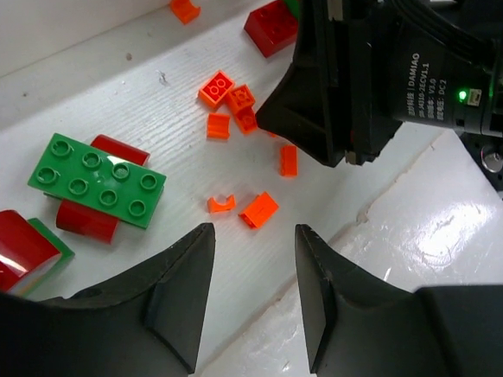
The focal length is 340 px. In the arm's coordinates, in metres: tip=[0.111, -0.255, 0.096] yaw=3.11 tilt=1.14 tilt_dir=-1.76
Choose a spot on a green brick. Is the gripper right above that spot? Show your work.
Green brick: at (73, 171)
Spot straight below the gripper: (219, 246)
Offset right in the image ≈ -0.087 m
Offset up in the image ≈ 0.034 m
Image right, in the arm's axes = (cos(yaw), sin(yaw)) = (cos(3.11), sin(3.11)) = (-1.000, 0.032)
Image up, in the arm's axes = (-sin(yaw), cos(yaw)) = (-0.032, -1.000)
Move = offset right * image right + offset up * image up = -0.087 * (-1.000, 0.032) + 0.034 * (-0.032, -1.000) = (0.086, -0.037) m
Goal = tip + move = (0.111, -0.255) + (0.086, -0.037) = (0.197, -0.292) m
Distance to move = sqrt(0.086^2 + (-0.037)^2) = 0.094 m
Lined up (within 0.02 m)? 0.094 >= 0.02, so no
